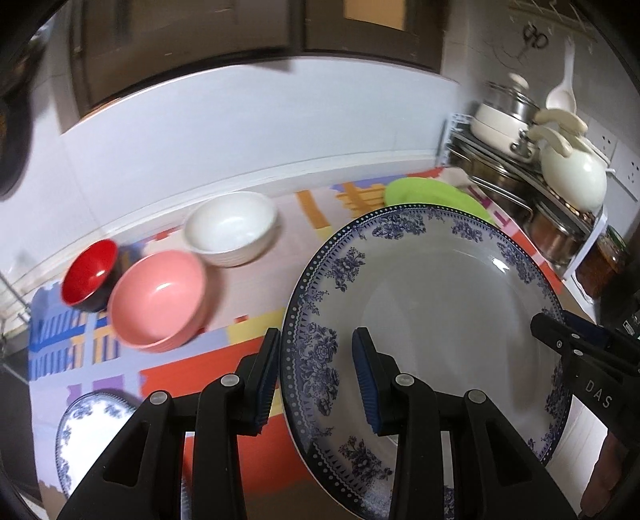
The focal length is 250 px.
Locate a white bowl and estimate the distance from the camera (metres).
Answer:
(232,226), 0.338 metres

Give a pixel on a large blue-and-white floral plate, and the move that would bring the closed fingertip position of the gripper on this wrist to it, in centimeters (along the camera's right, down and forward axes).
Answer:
[432,304], offset (7.5, -1.4, 1.6)

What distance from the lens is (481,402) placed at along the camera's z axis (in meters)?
0.060

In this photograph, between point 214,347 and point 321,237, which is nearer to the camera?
point 214,347

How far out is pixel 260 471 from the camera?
0.152m

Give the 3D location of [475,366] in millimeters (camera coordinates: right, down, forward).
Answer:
(100, 59, 124)

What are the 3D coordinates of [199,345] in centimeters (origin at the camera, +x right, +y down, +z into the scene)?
(-12.4, 7.7, 23.0)

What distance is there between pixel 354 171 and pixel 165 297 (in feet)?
1.204

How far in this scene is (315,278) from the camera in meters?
0.131

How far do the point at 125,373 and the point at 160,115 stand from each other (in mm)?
325

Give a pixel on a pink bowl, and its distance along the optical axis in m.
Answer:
(160, 298), 0.248 m

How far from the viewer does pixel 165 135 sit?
252 millimetres

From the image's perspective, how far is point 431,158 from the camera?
46.9 cm

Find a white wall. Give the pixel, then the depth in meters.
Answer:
(240, 132), 0.304 meters

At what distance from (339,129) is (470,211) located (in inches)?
10.97

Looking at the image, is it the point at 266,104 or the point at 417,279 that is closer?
the point at 417,279

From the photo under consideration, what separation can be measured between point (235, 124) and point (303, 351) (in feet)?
1.070

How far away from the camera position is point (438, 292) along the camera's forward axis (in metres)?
0.151

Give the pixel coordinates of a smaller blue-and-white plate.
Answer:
[92,424]

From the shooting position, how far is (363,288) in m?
0.141

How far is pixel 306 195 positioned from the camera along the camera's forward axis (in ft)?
1.290

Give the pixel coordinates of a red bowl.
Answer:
(90, 274)

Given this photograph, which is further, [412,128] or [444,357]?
[412,128]
